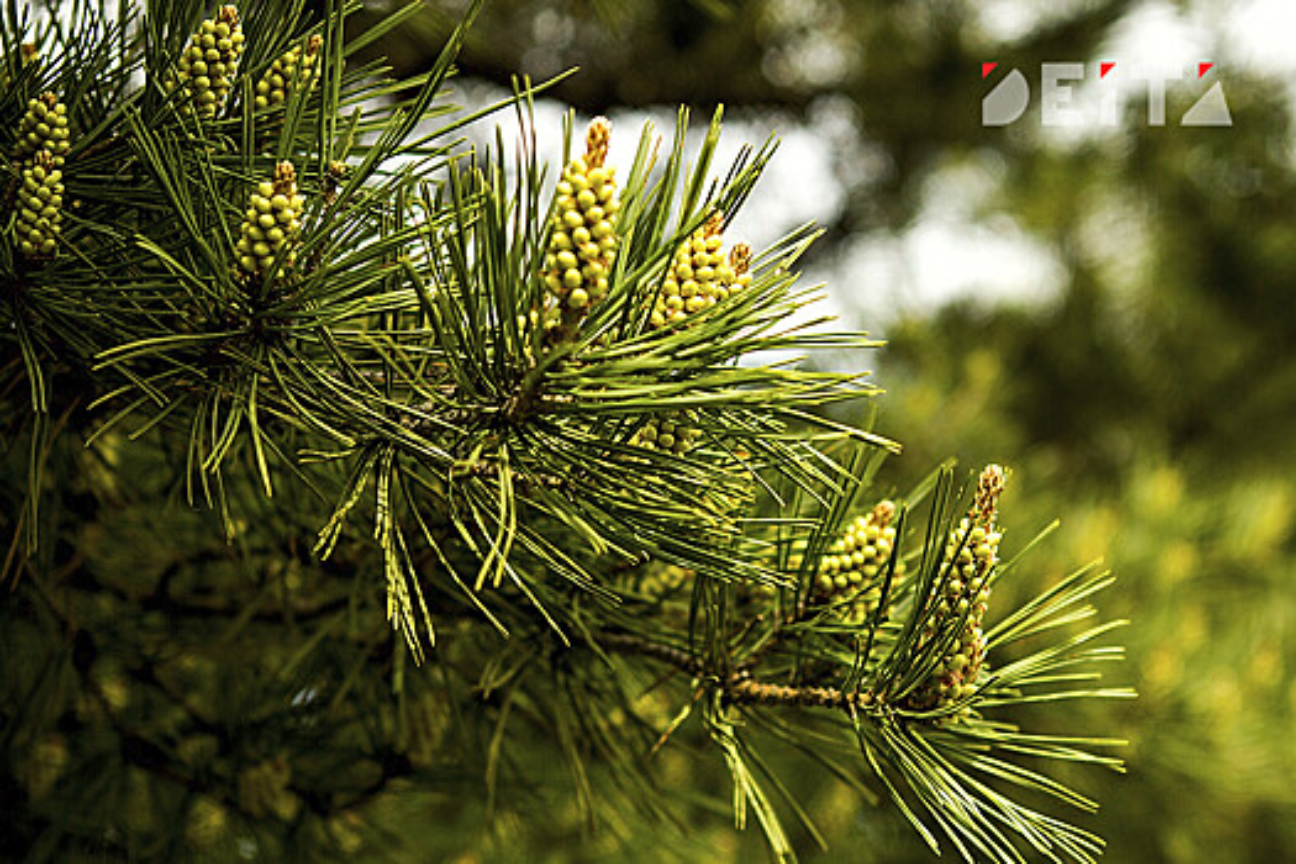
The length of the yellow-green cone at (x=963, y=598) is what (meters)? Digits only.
0.058

